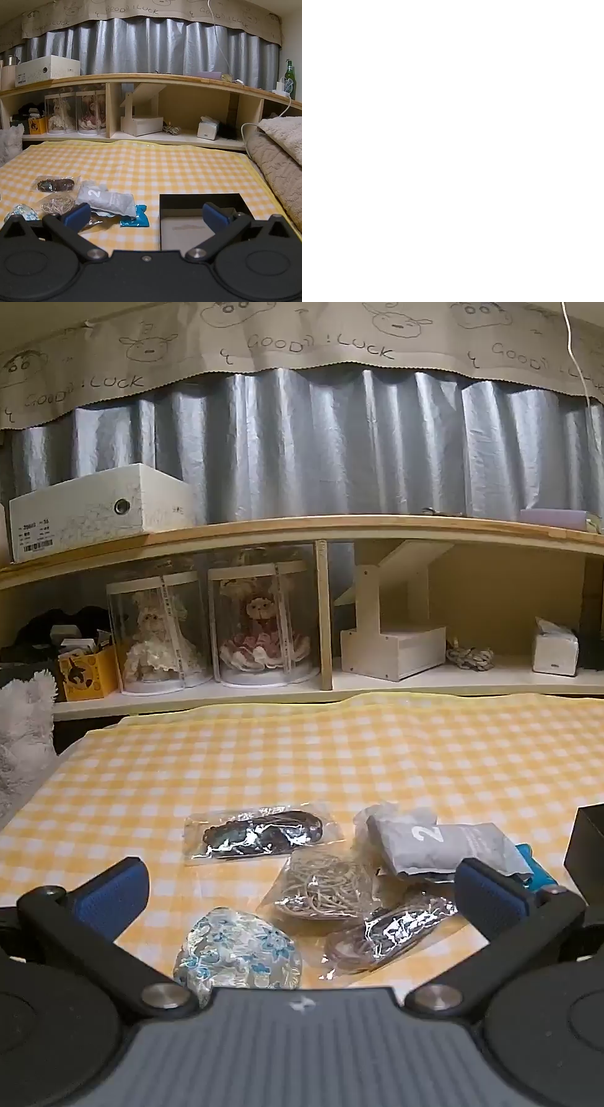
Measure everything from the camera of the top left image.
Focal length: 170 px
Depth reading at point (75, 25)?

I'd estimate 82.8 centimeters.

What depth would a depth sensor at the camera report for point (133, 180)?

About 52.9 centimeters from the camera.

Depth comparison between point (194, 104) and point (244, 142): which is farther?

That would be point (194, 104).

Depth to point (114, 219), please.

I'd estimate 38.5 centimeters.

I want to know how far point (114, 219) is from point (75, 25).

I'd say 115.8 centimeters.

